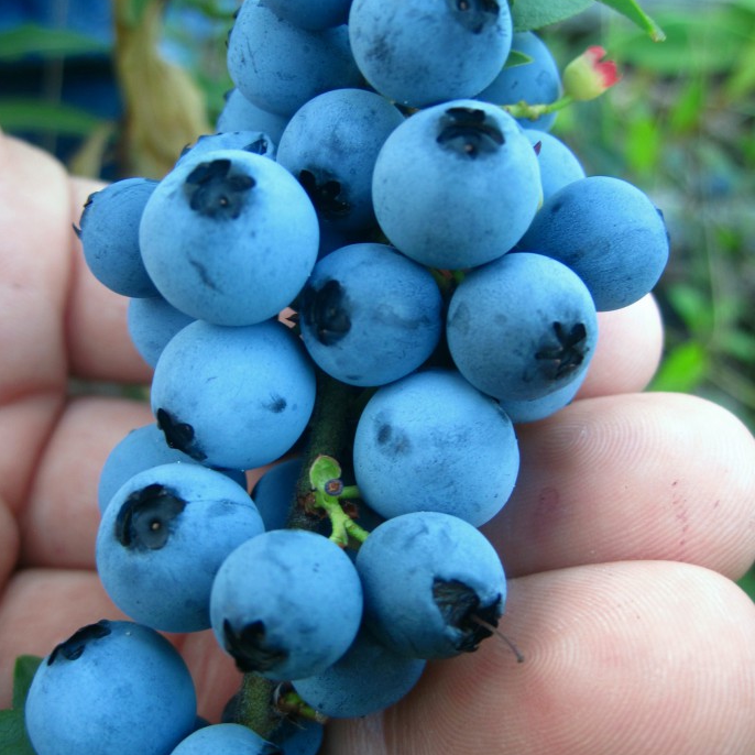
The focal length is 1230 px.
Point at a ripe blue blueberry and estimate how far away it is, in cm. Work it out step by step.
Pixel: (229, 238)
Edges: (145, 208), (310, 267)
Size in the image = √((310 − 145)² + (267 − 208)²) = 175 px
Real size ≈ 1.2 cm
Depth = focal length × real size / size in the image = 1230 × 1.2 / 175 = 8.4 cm
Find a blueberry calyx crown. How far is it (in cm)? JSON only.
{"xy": [218, 189], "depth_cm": 8.6}
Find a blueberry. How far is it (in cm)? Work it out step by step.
Pixel: (172, 543)
Edges: (129, 614), (214, 472)
Size in the image = √((214 − 129)² + (614 − 472)²) = 165 px
Real size ≈ 1.2 cm
Depth = focal length × real size / size in the image = 1230 × 1.2 / 165 = 8.9 cm
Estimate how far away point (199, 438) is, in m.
0.092
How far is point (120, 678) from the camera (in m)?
0.093
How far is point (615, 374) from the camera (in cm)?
13.5
